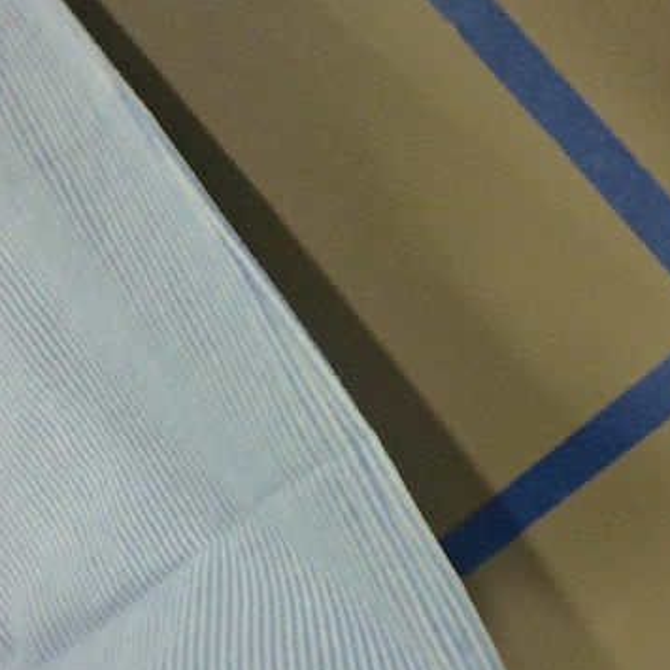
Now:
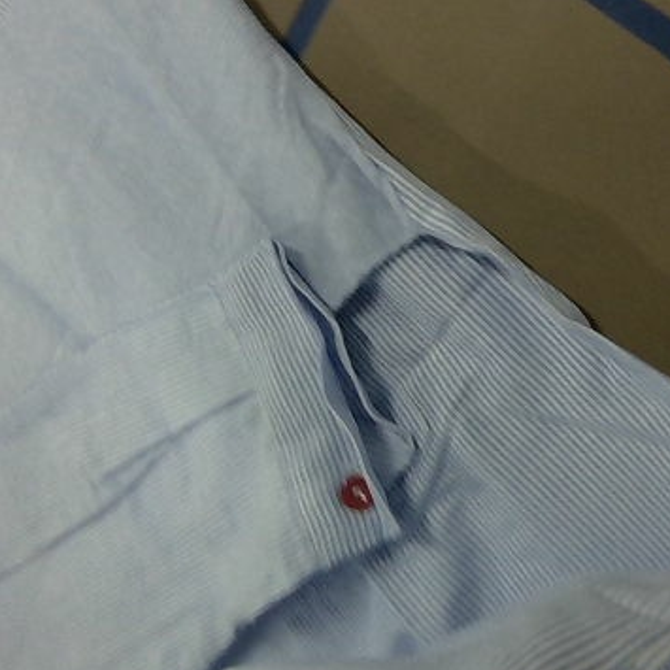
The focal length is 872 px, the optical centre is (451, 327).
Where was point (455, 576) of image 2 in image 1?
out of view
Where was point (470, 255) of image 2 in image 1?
out of view
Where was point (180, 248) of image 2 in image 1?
out of view
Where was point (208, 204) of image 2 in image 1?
out of view
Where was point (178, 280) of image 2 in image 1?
out of view
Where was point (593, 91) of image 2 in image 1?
out of view
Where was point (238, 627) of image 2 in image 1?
out of view
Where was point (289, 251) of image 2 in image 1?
out of view
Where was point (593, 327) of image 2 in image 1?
out of view
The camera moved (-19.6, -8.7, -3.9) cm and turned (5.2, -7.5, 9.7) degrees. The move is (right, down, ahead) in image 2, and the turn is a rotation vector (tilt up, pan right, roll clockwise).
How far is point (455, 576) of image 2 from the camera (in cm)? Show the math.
In image 1: out of view, so can't triangulate
Depth ≈ 31.7 cm
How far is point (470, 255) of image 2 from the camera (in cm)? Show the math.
In image 1: out of view, so can't triangulate
Depth ≈ 29.9 cm
